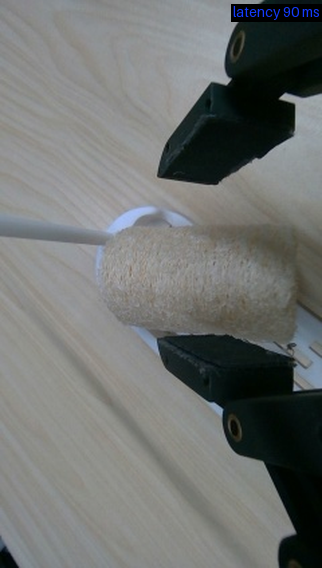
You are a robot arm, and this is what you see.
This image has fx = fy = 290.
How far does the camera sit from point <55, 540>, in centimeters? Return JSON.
{"answer_cm": 22.0}
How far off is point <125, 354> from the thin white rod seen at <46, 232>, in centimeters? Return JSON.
{"answer_cm": 9.7}
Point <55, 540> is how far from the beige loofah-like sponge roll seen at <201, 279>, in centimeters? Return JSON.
{"answer_cm": 24.4}
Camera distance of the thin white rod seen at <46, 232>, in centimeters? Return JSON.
{"answer_cm": 12.0}
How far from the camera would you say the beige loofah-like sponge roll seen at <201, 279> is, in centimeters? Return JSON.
{"answer_cm": 11.3}
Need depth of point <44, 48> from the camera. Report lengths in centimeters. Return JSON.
{"answer_cm": 20.5}
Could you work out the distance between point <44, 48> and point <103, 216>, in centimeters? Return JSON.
{"answer_cm": 13.3}
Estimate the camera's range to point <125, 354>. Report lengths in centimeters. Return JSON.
{"answer_cm": 18.6}
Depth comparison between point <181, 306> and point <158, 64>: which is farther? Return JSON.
{"answer": "point <158, 64>"}
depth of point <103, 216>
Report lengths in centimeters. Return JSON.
{"answer_cm": 18.8}
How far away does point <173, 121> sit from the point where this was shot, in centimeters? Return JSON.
{"answer_cm": 16.5}
